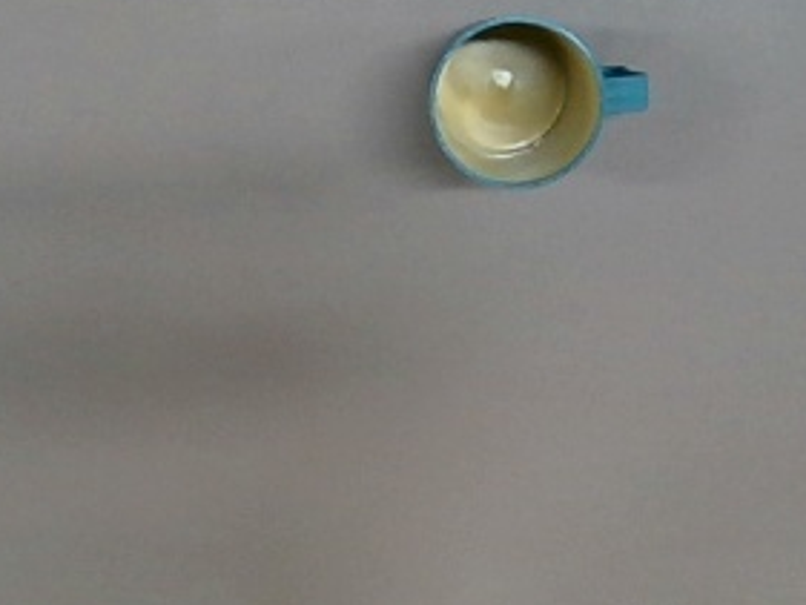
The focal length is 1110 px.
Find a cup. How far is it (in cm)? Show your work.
Position in the image: (523, 101)
Opposite edges: (446, 156), (584, 45)
Span in pixels = √((584 − 446)² + (156 − 45)²) = 177 px
Actual span ≈ 9.4 cm
Distance from the camera = focal length × actual span / span in pixels = 1110 × 9.4 / 177 = 58.9 cm
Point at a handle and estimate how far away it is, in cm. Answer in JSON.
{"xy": [623, 87], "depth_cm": 58.7}
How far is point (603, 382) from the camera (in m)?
0.649
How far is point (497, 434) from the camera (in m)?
0.660
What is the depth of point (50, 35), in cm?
62.2
